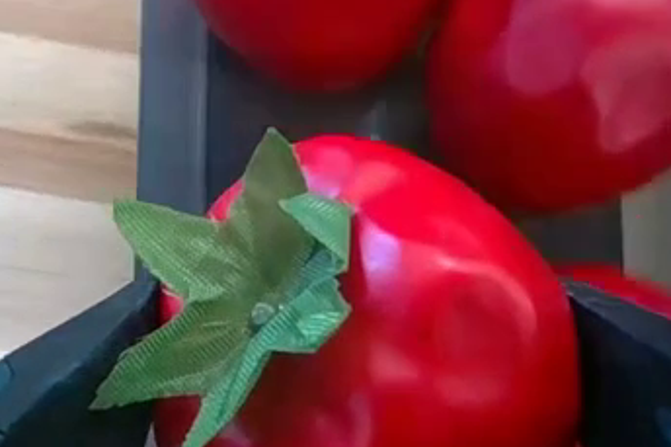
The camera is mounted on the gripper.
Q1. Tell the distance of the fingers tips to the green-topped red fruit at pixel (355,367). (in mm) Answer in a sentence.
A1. The green-topped red fruit at pixel (355,367) lies roughly 29 mm from the fingertips.

